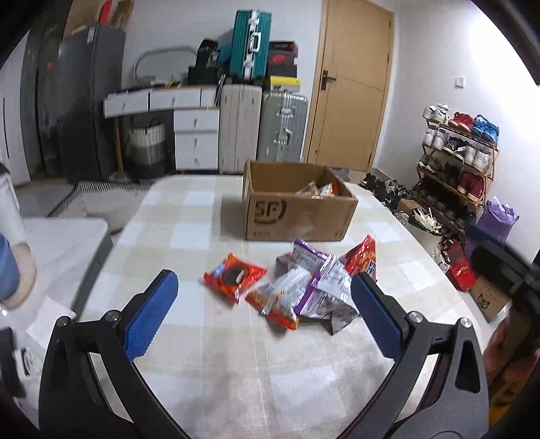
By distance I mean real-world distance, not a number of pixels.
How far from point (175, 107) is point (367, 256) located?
188.2 cm

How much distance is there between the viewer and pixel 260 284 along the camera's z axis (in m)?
0.337

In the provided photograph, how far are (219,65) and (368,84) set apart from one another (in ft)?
6.726

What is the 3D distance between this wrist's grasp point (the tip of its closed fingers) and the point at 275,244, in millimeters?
312

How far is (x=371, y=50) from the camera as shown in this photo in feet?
6.388

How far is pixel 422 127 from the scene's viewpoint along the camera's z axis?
1.867 m

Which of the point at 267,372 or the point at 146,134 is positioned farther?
the point at 146,134

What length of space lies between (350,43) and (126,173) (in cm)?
322.7

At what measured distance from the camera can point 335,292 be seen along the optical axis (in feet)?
0.834

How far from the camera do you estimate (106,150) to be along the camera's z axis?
164.5 cm

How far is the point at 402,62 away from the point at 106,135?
3.979 metres

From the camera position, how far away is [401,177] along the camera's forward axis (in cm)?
236.6

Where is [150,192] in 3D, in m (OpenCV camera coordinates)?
(-0.348, -0.058, 0.570)

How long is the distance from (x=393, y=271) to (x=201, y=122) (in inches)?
73.19

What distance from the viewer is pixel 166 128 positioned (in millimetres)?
1793

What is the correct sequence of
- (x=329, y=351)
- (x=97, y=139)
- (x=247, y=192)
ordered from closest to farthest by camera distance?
(x=329, y=351) → (x=247, y=192) → (x=97, y=139)

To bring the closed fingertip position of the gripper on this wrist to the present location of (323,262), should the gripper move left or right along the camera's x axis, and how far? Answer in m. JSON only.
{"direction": "right", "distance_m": 0.089}

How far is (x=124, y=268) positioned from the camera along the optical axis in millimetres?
315

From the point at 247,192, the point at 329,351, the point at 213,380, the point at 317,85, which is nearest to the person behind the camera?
the point at 213,380

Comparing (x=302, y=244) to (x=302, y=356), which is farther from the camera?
(x=302, y=244)

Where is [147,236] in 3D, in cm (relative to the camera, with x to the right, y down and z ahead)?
(-25.5, 5.4, 40.1)

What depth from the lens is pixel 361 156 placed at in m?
2.839

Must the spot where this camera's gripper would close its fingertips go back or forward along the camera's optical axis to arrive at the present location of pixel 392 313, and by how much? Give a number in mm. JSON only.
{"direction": "back", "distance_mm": 65}

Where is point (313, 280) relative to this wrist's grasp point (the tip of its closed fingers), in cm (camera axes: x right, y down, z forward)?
(6.8, 6.0, 13.8)

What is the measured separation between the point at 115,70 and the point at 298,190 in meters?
2.348

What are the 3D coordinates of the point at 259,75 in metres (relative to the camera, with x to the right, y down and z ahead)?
(-0.046, -1.252, 1.609)

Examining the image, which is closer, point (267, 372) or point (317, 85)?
point (267, 372)
